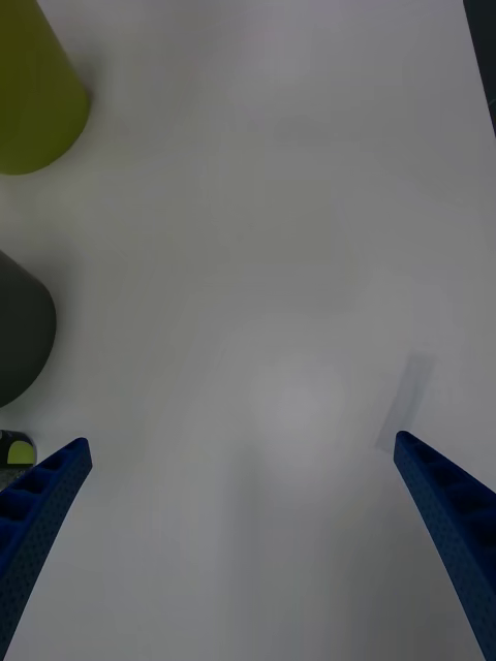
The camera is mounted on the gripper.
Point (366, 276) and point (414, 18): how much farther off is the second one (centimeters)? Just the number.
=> 7.3
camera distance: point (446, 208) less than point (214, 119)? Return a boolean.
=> True
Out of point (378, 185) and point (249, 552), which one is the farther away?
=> point (378, 185)
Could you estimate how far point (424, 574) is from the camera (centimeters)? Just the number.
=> 28.3
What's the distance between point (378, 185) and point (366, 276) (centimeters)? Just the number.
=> 9.3
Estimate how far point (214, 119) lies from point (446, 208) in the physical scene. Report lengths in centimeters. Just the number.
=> 25.9
